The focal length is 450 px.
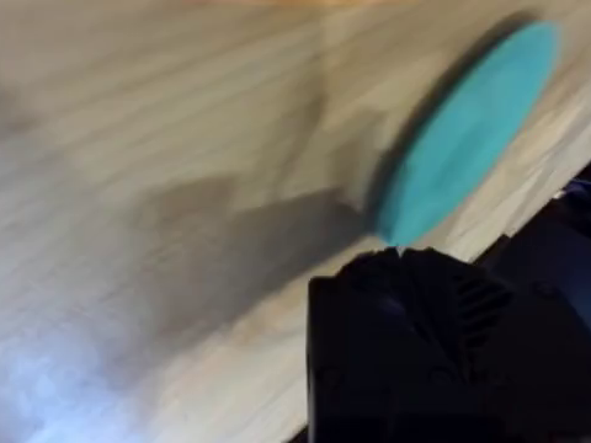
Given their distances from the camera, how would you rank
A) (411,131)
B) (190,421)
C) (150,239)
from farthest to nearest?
(190,421) → (411,131) → (150,239)

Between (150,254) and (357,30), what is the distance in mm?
75

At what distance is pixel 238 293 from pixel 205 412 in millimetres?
90

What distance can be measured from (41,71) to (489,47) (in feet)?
0.524

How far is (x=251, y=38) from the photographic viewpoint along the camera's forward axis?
0.089 meters

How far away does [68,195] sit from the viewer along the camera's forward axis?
84 mm

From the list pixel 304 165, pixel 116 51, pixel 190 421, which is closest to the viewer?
pixel 116 51

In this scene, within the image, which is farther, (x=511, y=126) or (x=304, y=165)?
(x=511, y=126)

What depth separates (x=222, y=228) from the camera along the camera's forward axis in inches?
4.98

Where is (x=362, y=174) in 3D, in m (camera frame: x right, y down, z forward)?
(0.025, -0.018, 0.167)

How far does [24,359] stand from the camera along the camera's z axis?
105 millimetres

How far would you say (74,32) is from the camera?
65 mm

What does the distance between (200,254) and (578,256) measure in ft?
7.101

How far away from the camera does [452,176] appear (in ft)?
0.755

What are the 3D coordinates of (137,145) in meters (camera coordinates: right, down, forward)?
(-0.031, -0.015, 0.087)

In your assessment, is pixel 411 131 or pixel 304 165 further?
pixel 411 131

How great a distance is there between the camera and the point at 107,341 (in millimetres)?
124

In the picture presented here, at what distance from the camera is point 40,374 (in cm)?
11.2

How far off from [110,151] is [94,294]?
0.135 feet

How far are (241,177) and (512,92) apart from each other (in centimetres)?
15.4

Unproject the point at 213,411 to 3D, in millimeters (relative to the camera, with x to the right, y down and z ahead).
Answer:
(-41, 95, 222)

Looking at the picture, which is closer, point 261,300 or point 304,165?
point 304,165

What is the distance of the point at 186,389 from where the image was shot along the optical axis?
0.601 feet
